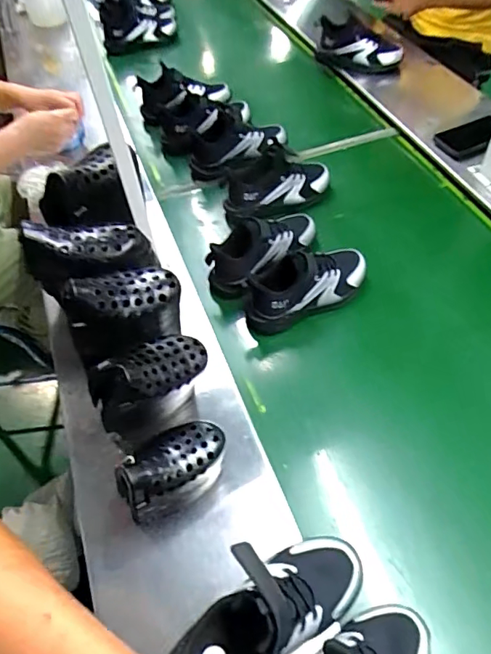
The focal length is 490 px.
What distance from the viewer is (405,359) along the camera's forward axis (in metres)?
0.773

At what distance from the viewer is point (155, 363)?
567 mm

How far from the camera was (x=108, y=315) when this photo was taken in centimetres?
58.2

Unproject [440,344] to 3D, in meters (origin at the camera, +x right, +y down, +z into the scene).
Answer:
(0.315, 0.028, 0.769)

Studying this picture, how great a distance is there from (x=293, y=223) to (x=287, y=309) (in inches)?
7.32

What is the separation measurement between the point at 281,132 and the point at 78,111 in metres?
0.443

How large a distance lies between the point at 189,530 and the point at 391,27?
1.505 meters

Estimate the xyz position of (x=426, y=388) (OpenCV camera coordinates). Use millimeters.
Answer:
(289, 98, 762)

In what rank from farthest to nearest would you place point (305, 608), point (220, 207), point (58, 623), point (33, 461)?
point (33, 461), point (220, 207), point (305, 608), point (58, 623)

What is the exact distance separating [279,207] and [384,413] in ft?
1.421

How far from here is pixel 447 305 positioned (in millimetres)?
783

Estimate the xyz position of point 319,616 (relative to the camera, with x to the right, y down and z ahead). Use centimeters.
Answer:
(7.3, 28.1, 47.2)

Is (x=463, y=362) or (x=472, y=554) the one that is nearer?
(x=472, y=554)

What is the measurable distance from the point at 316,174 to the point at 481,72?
85.8 cm

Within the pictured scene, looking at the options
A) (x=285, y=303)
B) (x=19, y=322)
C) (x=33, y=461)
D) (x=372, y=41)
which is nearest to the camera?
(x=285, y=303)

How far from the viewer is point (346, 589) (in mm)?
491

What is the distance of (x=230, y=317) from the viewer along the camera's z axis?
0.895 meters

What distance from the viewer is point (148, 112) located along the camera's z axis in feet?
3.786

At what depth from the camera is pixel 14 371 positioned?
167.8cm

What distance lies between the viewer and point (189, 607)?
53.5 cm

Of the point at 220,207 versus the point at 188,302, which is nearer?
the point at 188,302

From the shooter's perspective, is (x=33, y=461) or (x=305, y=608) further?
(x=33, y=461)

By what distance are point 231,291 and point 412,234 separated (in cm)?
34.8
